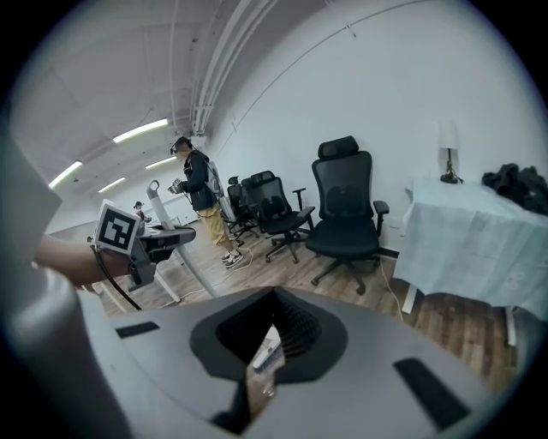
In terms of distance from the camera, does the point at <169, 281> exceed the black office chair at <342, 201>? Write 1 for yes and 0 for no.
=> 1
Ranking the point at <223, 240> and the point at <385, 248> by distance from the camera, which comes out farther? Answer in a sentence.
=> Between the point at <223, 240> and the point at <385, 248>, the one lying at greater depth is the point at <223, 240>.
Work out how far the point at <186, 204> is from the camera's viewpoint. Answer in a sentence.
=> From where the picture was taken, the point at <186, 204> is about 4.85 metres away.
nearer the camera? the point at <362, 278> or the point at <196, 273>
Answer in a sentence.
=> Comparing the point at <362, 278> and the point at <196, 273>, the smaller distance from the camera belongs to the point at <196, 273>.
